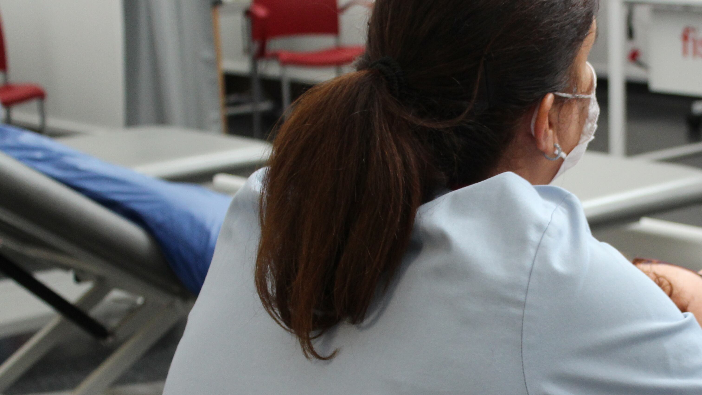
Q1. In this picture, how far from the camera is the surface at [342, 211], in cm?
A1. 155.8 cm

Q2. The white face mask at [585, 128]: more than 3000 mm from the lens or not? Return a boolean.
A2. false

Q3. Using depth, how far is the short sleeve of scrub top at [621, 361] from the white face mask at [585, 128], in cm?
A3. 30.4 cm

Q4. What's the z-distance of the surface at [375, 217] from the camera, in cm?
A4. 155.4 cm

